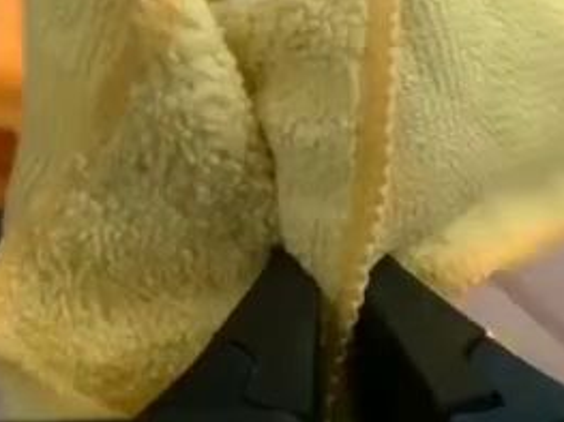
Input: depth of the point at (524, 225)
Round it.
Output: around 12 centimeters
Input: depth of the point at (479, 390)
Round it.
Output: around 6 centimeters
Input: depth of the point at (470, 31)
Round it.
Output: around 11 centimeters
